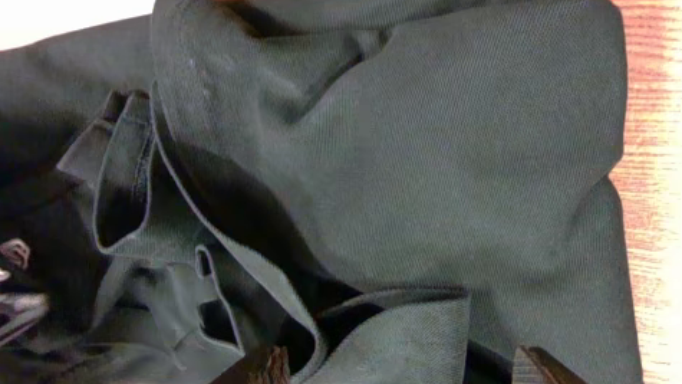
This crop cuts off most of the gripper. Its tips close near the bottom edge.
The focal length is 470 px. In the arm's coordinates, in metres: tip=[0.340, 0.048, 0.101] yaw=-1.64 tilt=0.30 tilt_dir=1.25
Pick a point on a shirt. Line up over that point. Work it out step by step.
Shirt: at (419, 154)
Going straight down, the gripper lands at: (467, 215)
Offset right in the image: about -0.018 m
Offset up in the image: about 0.021 m
Image right, in the arm's axes = (cos(yaw), sin(yaw)) = (cos(-1.64), sin(-1.64)) = (-0.069, -0.998)
Image up, in the arm's axes = (-sin(yaw), cos(yaw)) = (0.998, -0.069)
Move = offset right * image right + offset up * image up = -0.018 * (-0.069, -0.998) + 0.021 * (0.998, -0.069) = (0.022, 0.017) m
New position = tip + move = (0.340, 0.048) + (0.022, 0.017) = (0.362, 0.065) m
Length of the move = sqrt(0.022^2 + 0.017^2) = 0.028 m
Lined up already (within 0.02 m)? 0.028 >= 0.02, so no
